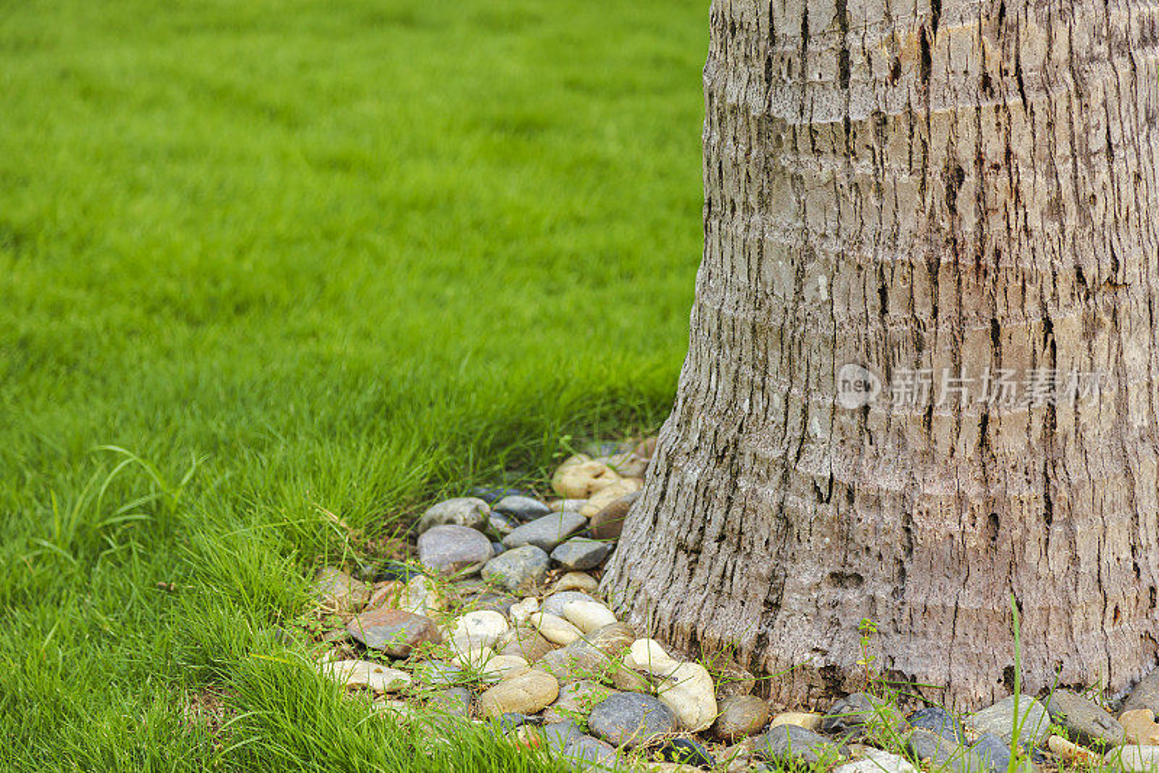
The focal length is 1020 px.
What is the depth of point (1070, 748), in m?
1.853
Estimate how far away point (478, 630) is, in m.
2.326
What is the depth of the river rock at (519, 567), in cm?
257.2
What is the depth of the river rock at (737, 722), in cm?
201.2
